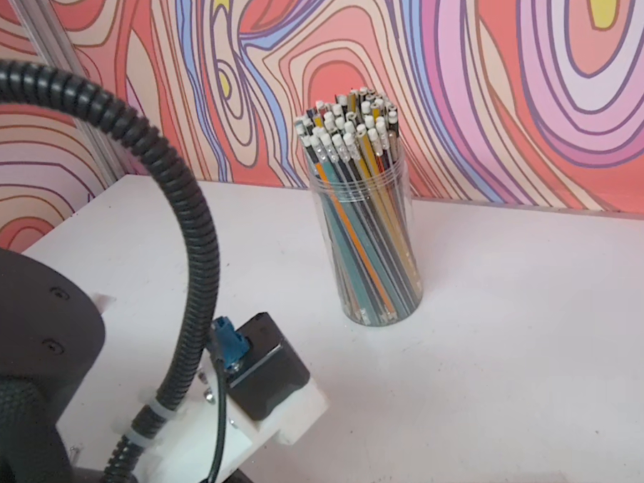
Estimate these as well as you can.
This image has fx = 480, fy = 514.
Pixel (x=611, y=33) is how far from the camera (cm)? 45 centimetres
Estimate the distance that separates pixel (x=75, y=148) and pixel (x=400, y=361). Give it in cm. 66 centimetres
Pixel (x=64, y=339) — depth (cm)? 15 centimetres
depth of pixel (x=75, y=148)
Give it in cm. 84 centimetres
How far back is pixel (x=523, y=33) relative to pixel (x=620, y=307), as seen by the camera (cm)? 9 centimetres
Give the 3D distance separating pixel (x=620, y=307) and pixel (x=611, y=33). Give it in cm. 25 centimetres
